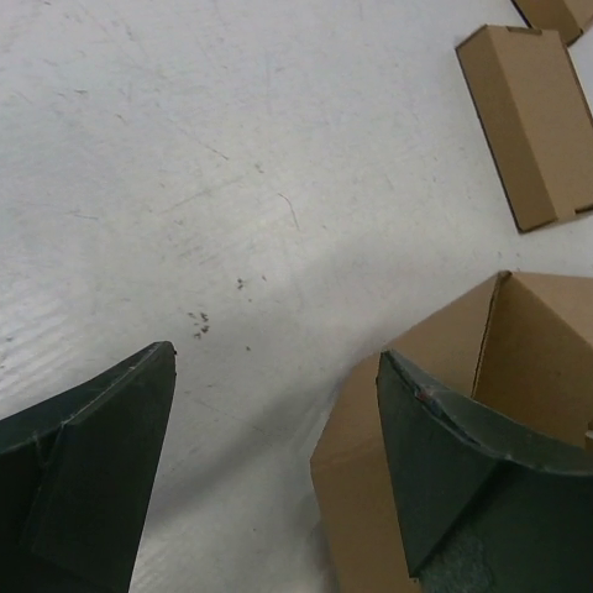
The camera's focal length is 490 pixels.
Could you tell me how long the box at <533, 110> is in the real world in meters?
0.130 meters

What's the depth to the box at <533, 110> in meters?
0.302 meters

